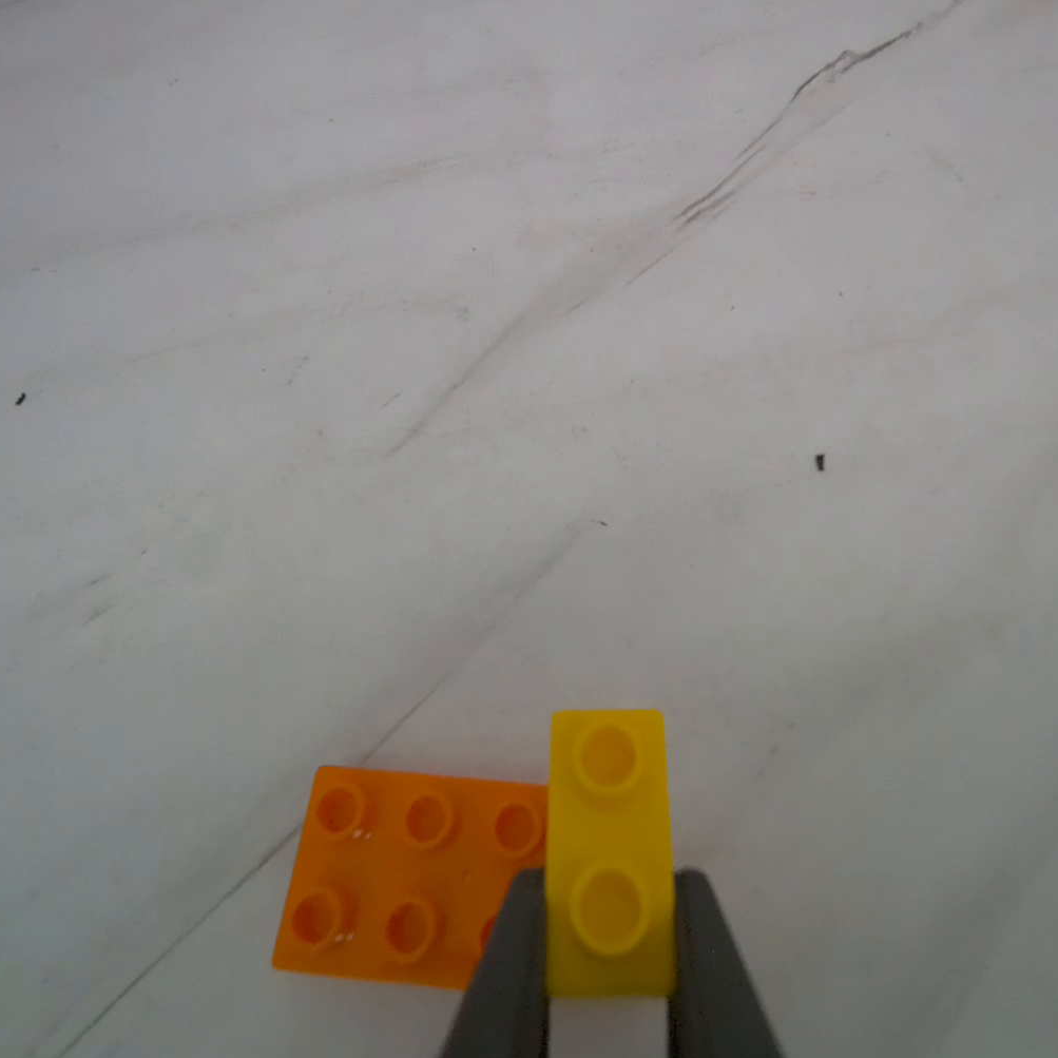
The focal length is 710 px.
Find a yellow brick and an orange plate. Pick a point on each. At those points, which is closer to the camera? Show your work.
Yellow brick: at (606, 777), depth ≈ 8.6 cm
Orange plate: at (416, 848), depth ≈ 12.0 cm
Depths: 8.6 < 12.0
Closer to the camera: yellow brick
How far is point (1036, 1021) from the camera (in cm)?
12.4
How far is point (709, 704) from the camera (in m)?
0.148
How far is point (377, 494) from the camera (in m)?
0.170
